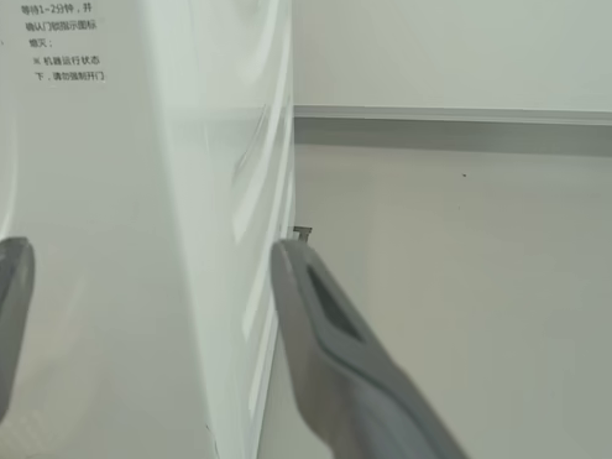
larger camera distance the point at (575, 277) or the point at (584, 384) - The point at (575, 277)
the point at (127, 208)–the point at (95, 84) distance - 6.1 centimetres
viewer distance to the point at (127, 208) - 26.6 centimetres
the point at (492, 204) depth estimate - 93.4 centimetres
